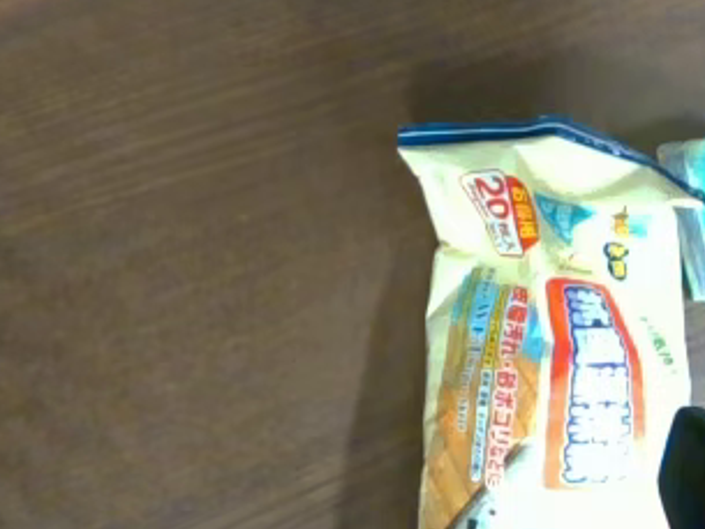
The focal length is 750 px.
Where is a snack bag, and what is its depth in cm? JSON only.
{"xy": [560, 386], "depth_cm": 29.3}
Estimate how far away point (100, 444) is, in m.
0.33
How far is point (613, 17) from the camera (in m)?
0.37
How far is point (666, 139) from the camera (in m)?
0.37
